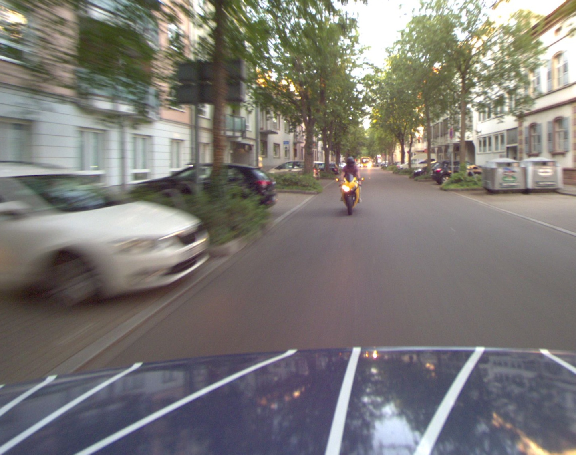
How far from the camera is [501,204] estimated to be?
41.1 ft

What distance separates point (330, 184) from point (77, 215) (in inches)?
834

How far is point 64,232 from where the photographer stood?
4.52 metres

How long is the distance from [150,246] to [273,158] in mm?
32910

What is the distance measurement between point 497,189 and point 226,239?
41.1ft

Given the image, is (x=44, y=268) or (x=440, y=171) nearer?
(x=44, y=268)

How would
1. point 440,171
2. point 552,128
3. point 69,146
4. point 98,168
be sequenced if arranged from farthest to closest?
1. point 440,171
2. point 552,128
3. point 98,168
4. point 69,146

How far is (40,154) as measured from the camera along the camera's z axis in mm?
11413

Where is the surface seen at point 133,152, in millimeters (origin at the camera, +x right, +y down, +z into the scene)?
(-5964, -3107, 15751)

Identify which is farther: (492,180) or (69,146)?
(492,180)

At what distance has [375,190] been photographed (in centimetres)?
1927

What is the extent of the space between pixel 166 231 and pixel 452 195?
14.6m

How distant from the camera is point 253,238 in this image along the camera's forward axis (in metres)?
7.83

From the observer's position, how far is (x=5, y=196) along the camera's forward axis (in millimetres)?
4715

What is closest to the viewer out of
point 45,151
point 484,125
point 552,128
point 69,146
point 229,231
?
point 229,231

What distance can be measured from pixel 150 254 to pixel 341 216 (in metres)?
7.29

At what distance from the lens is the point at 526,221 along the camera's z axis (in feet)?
29.8

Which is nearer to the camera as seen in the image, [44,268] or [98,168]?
[44,268]

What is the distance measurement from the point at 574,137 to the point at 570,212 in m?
9.58

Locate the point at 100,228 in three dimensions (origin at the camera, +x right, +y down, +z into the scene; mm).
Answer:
(-2076, -36, 4750)

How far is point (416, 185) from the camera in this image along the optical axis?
23059mm

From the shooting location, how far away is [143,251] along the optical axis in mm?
4451

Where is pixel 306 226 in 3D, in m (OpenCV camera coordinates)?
(0.56, -0.06, 9.81)
